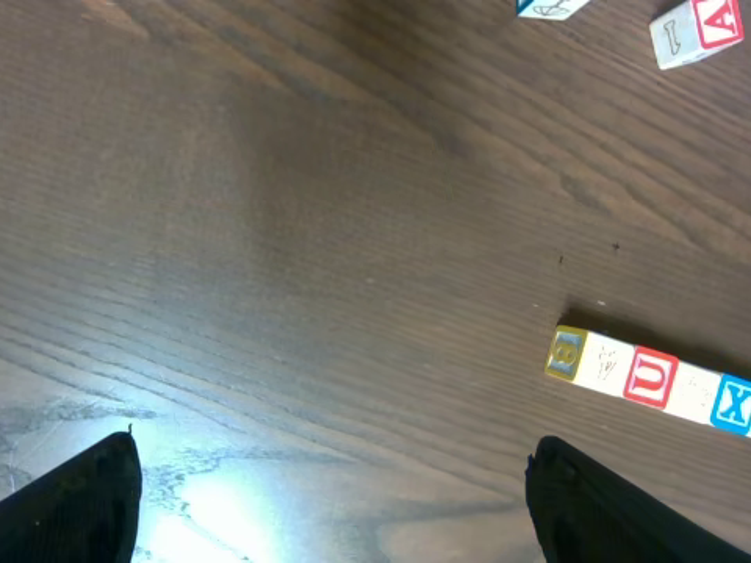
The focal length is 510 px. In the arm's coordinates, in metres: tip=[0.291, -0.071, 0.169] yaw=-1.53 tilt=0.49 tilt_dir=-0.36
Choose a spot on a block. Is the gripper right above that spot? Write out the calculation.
Block: pixel (698, 28)
Spot straight below the gripper: (263, 343)
Gap right in the image: about 0.233 m
Gap up in the image: about 0.177 m
Image right, in the arm's axes = (cos(yaw), sin(yaw)) = (cos(-1.53), sin(-1.53)) = (0.041, -0.999)
Image up, in the arm's axes = (-sin(yaw), cos(yaw)) = (0.999, 0.041)
Move = gap right * image right + gap up * image up = 0.233 * (0.041, -0.999) + 0.177 * (0.999, 0.041) = (0.186, -0.226) m
Target = tip + move = (0.291, -0.071) + (0.186, -0.226) = (0.477, -0.297) m
Distance to move = sqrt(0.186^2 + (-0.226)^2) = 0.293 m
Lined up (within 0.02 m)? 0.293 >= 0.02, so no
